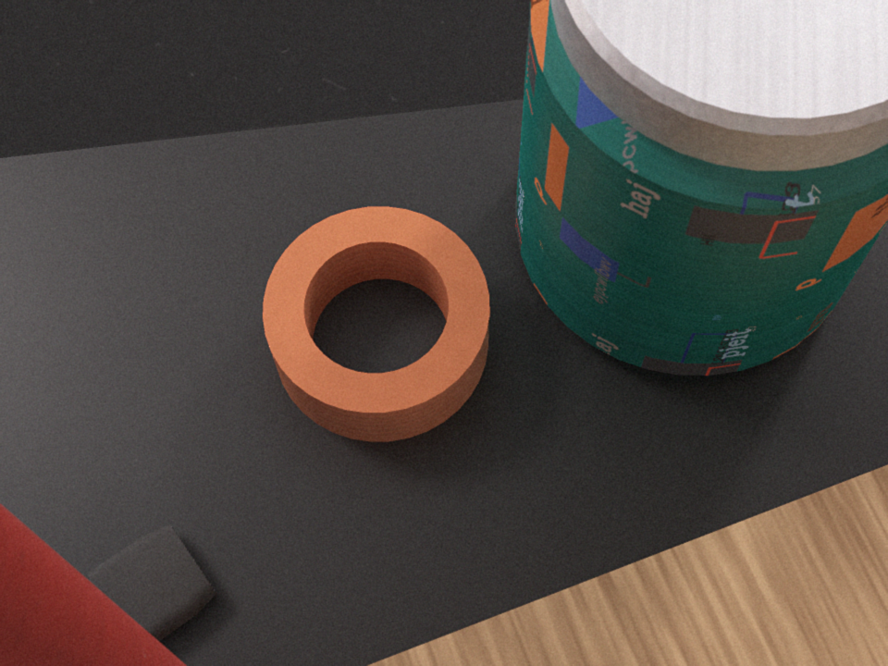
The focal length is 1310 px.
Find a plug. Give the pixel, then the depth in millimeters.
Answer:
(154, 582), 276 millimeters

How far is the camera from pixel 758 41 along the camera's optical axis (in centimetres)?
21.4

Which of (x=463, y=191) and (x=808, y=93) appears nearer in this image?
(x=808, y=93)

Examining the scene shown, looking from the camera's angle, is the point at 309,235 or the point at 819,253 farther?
the point at 309,235

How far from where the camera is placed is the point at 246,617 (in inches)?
11.04

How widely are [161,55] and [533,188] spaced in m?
0.895

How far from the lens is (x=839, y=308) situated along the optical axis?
30.8cm

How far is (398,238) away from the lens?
295 mm

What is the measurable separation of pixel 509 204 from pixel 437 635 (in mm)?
106

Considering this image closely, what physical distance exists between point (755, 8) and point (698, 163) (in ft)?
0.088

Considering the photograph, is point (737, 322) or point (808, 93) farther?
point (737, 322)

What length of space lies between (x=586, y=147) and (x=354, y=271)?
0.289 feet

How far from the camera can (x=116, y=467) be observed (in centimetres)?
29.4

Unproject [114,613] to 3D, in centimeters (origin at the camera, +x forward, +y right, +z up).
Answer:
(17.1, -4.3, -3.7)

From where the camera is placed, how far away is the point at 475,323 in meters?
0.286

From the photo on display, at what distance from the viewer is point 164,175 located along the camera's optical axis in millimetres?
325

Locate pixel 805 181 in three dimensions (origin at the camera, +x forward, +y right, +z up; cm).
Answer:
(22.3, 6.1, 2.6)

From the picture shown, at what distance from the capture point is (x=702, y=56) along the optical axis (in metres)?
0.213
